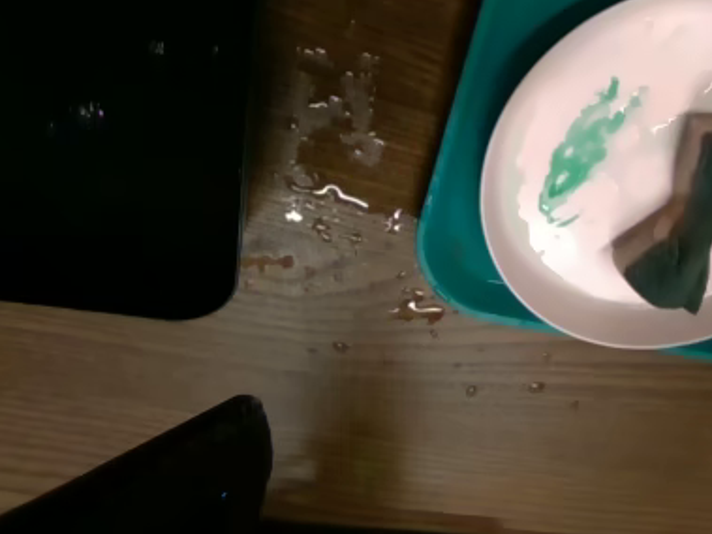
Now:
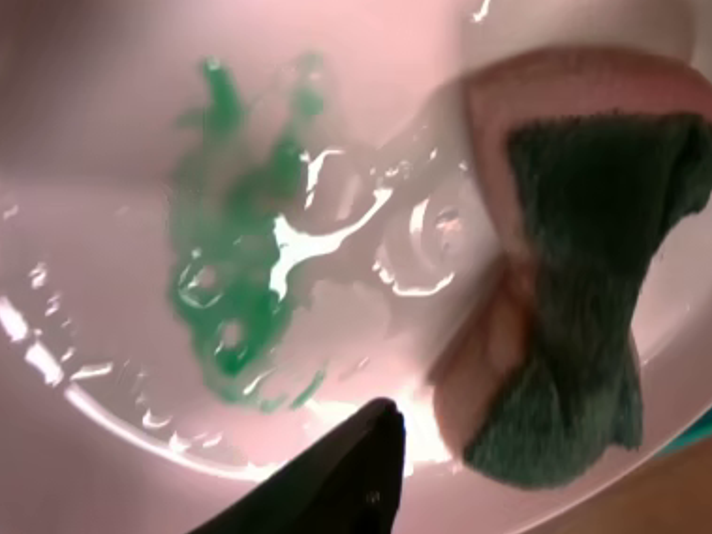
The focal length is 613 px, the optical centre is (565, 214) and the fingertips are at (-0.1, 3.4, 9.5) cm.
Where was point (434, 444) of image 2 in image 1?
[608, 272]
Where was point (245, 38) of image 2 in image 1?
[629, 73]
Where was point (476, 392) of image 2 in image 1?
[640, 247]
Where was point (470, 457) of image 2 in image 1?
[627, 274]
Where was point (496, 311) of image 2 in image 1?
[659, 218]
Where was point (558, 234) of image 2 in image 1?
[706, 182]
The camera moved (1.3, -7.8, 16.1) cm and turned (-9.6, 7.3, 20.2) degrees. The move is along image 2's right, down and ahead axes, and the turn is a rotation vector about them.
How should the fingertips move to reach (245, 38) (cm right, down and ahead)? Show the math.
In image 1: (629, 73)
Lens distortion: small
With the camera's turn undone = (629, 73) rotated by (9.6, -7.3, -20.2) degrees = (479, -39)
Parallax in x = 479 - 245 = 234 px
Pixels from centre = 479 - 565 = -86 px
Depth = (focal length * move right - pixels from centre * move ahead) / parallax = (613 * 1.3 - (-86) * 16.1) / 234 = (796.9 - (-1384.6)) / 234 = 2181.5 / 234 = 9.3 cm
Right of the camera = (x - centre x) * depth / focal length = (245 - 565) * 9.3 / 613 = -4.9 cm
Down from the camera = (y - centre y) * depth / focal length = (38 - 214) * 9.3 / 613 = -2.7 cm
Offset = (right, down, depth) - fingertips = (-4.9, -2.7, 9.3) - (-0.1, 3.4, 9.5) = (-4.8, -6.1, -0.2) cm
Between the fingers? no
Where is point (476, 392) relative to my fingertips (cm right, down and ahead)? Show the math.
In image 1: (640, 247)
Lens distortion: small
With the camera's turn undone = (640, 247) rotated by (9.6, -7.3, -20.2) degrees = (552, 132)
Parallax in y = 132 - 392 = -260 px
Pixels from centre = 132 - 214 = -82 px
Depth = (focal length * move down - pixels from centre * move ahead) / parallax = (613 * (-7.8) - (-82) * 16.1) / (-260) = (-4781.4 - (-1320.2)) / (-260) = -3461.2 / (-260) = 13.3 cm
Right of the camera = (x - centre x) * depth / focal length = (476 - 565) * 13.3 / 613 = -1.9 cm
Down from the camera = (y - centre y) * depth / focal length = (392 - 214) * 13.3 / 613 = 3.9 cm
Offset = (right, down, depth) - fingertips = (-1.9, 3.9, 13.3) - (-0.1, 3.4, 9.5) = (-1.8, 0.5, 3.8) cm
Between the fingers? no
